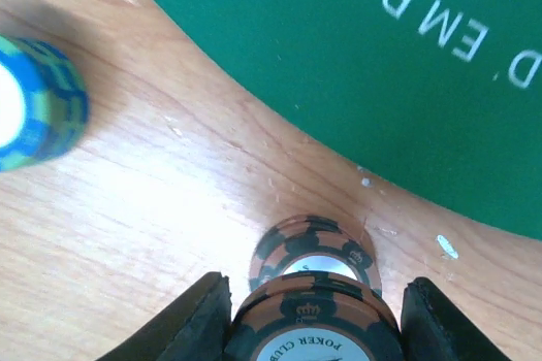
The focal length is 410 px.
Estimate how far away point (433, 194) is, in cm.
12.9
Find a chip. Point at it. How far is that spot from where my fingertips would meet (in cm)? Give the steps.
Where the fingertips would meet: pixel (319, 299), depth ≈ 9.5 cm
Chip: pixel (309, 347), depth ≈ 8.2 cm
Forward = object depth - fingertip depth = 8.2 - 9.5 = -1.3 cm
Right of the fingertips ≈ -0.2 cm
Down from the fingertips ≈ 0.5 cm
Total distance = √(forward² + right² + down²) = √((-1.3)² + (-0.2)² + 0.5²) = 1.4 cm
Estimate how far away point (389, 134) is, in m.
0.125
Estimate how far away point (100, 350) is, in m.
0.148
